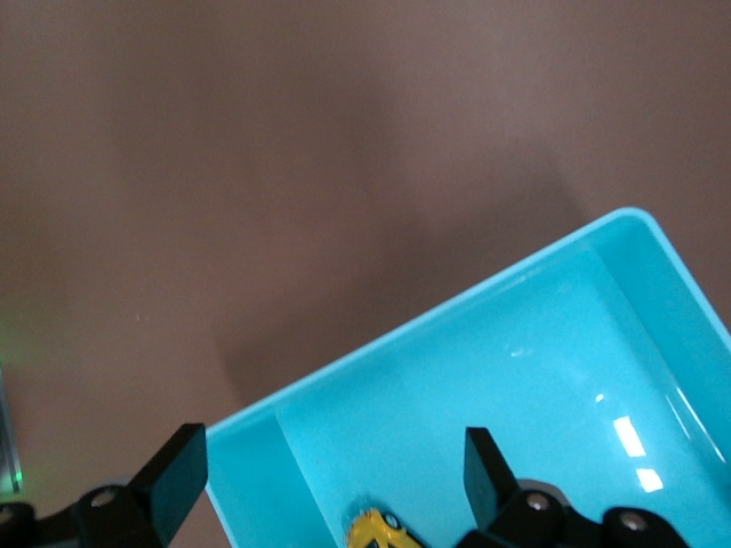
the bin at (548, 343) distance from fingertips: 8.7 inches
